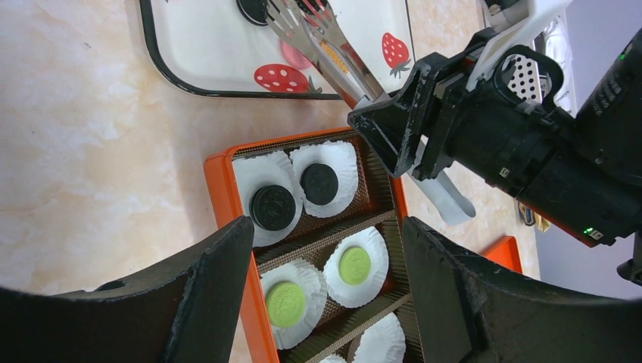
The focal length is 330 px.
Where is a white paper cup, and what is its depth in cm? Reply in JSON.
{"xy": [355, 281], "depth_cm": 39.0}
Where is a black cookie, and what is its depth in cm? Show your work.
Location: (319, 181)
Opposite edges: (312, 164), (328, 202)
Size in the image = √((328 - 312)² + (202 - 164)²) = 41 px
Physical size ≈ 4.6 cm
Depth = focal length × physical size / size in the image = 330 × 4.6 / 41 = 37.0 cm
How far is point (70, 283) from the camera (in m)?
0.24
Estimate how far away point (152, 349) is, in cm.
6.6
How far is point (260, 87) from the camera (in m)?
0.34
